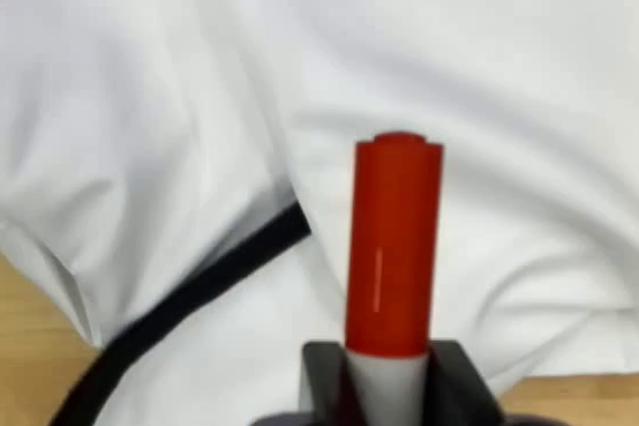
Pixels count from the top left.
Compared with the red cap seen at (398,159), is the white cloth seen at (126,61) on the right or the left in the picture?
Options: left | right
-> left
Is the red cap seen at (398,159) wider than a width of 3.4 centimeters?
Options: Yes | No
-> No
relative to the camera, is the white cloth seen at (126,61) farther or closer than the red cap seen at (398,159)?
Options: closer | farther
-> farther
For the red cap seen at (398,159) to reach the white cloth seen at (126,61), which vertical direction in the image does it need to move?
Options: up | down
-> up
